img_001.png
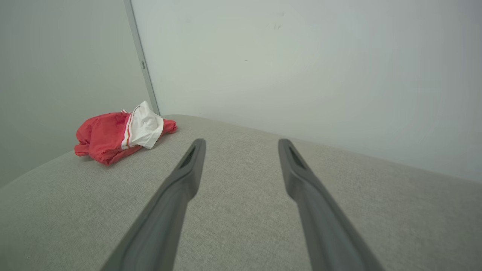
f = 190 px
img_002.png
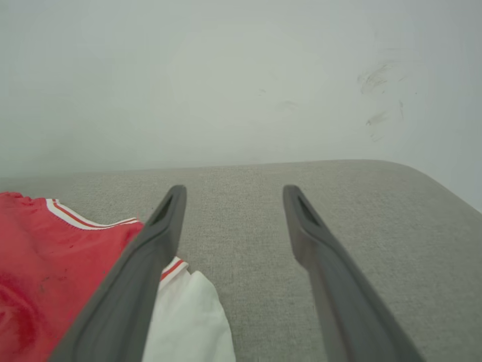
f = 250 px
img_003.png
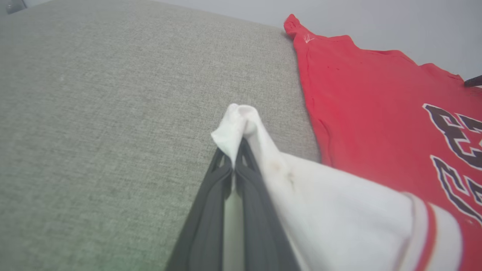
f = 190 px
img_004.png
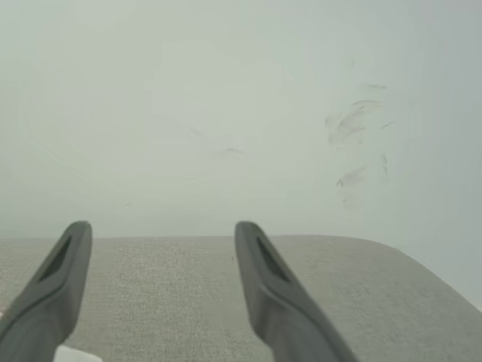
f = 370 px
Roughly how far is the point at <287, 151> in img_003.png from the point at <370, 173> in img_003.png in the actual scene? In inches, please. Approx. 2.4 inches.
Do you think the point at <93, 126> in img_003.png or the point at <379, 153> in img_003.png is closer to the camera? The point at <93, 126> in img_003.png.
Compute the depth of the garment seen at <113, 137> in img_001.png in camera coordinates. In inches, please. Approx. 15.2 inches.
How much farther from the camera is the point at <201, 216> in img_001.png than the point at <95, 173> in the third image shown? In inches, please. 5.7 inches.
